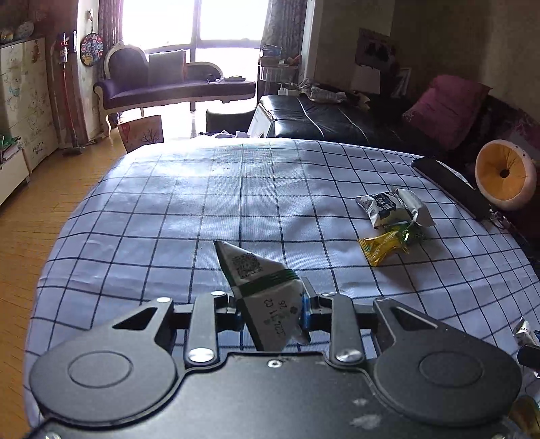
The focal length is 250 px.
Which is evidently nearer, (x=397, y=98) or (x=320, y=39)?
(x=320, y=39)

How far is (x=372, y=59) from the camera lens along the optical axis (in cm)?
180.3

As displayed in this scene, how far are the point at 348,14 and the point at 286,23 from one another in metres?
0.628

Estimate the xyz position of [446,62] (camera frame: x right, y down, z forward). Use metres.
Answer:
(1.445, -1.362, 1.465)

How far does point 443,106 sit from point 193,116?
2309 mm

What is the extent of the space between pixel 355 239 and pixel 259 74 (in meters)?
2.343

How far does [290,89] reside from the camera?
195.6cm

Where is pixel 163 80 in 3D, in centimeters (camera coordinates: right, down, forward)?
(-111.9, -140.3, 203.2)

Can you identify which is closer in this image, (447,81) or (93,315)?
(93,315)

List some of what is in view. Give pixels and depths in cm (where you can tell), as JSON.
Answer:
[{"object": "green wrapper", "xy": [409, 233], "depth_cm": 24.4}, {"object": "checked tablecloth", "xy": [203, 220], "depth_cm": 25.0}, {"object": "wooden floor", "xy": [20, 229]}, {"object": "yellow wrapper", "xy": [383, 248], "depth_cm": 22.5}]

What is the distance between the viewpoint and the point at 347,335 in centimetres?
6.8

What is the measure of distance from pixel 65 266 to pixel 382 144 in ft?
4.383

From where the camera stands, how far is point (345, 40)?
163.3 cm

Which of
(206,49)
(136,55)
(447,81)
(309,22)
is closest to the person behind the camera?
(447,81)

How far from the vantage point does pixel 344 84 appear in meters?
1.839

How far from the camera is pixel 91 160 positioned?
5.280 ft

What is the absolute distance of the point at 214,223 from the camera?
0.248 meters

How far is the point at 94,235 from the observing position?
0.212 meters
